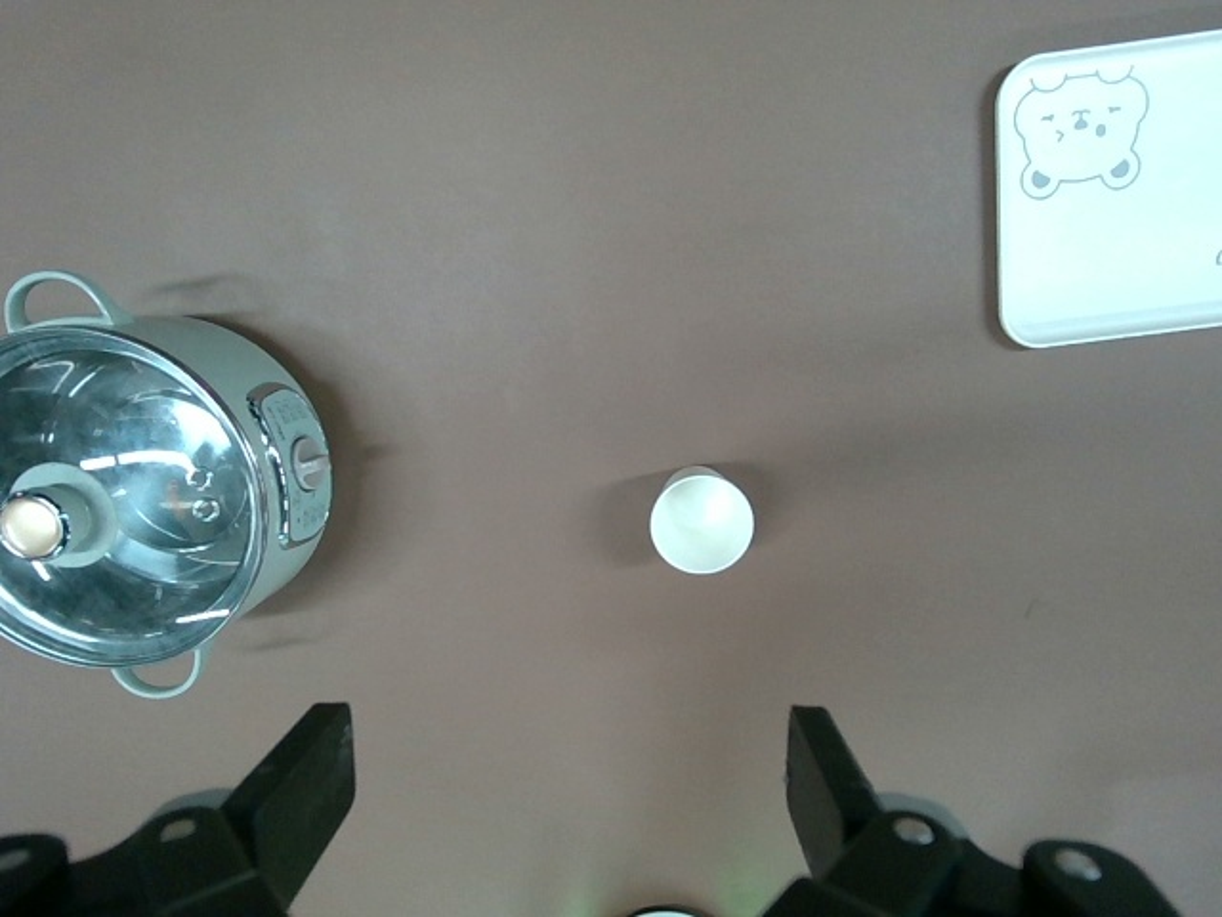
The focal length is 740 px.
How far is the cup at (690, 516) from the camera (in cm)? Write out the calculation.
True span ≈ 7.7 cm
Edges: (658, 495), (744, 552)
Span in the image = sqrt((744 - 658)^2 + (552 - 495)^2) = 103 px
Distance from the camera = focal length * true span / span in the image = 740 * 7.7 / 103 = 55.3 cm
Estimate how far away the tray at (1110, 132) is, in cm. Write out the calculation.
True span ≈ 22.2 cm
Edges: (1109, 46), (1109, 337)
Span in the image = 337 - 46 = 291 px
Distance from the camera = focal length * true span / span in the image = 740 * 22.2 / 291 = 56.5 cm
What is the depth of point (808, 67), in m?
0.567
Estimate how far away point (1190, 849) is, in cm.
70.4
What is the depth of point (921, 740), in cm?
68.0
